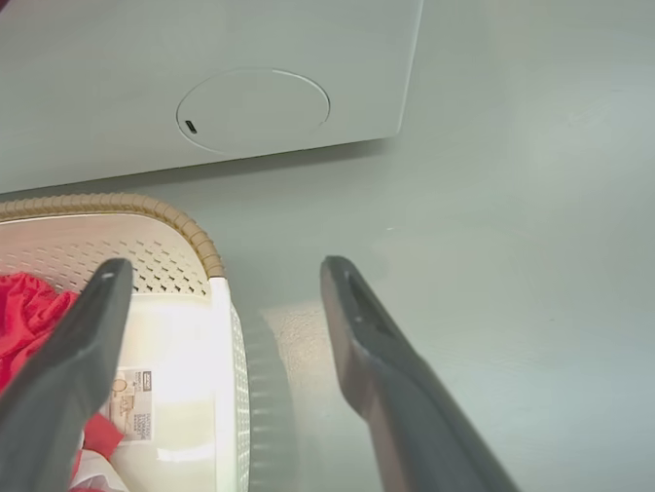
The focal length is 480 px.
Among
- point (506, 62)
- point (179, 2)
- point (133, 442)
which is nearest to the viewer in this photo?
point (179, 2)

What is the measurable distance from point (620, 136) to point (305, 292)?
268mm

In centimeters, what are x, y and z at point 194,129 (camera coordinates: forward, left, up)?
(35.4, 10.0, 8.8)

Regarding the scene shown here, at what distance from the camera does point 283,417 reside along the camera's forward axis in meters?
0.353

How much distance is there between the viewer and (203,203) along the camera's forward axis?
16.54 inches

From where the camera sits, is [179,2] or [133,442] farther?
[133,442]

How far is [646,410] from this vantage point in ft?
1.114

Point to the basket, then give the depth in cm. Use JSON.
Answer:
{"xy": [9, 213], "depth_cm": 26.7}

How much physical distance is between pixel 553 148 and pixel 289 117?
20.8cm

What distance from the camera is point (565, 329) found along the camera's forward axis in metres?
0.361

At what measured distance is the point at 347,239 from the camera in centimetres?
39.9

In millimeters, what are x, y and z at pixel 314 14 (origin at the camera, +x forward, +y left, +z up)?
(274, 8, 128)

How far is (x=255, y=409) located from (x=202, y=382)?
4.5 cm

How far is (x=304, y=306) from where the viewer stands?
1.253 ft

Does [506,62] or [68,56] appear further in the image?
[506,62]

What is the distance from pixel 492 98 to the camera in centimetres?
43.1

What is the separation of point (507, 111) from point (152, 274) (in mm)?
314

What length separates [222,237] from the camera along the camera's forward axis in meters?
0.408
